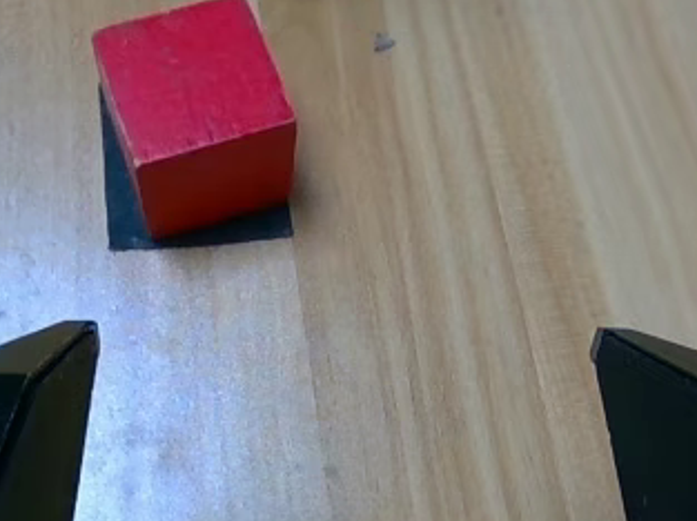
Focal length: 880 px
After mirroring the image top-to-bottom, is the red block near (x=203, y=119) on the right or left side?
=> left
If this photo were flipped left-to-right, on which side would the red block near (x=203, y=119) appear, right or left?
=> right
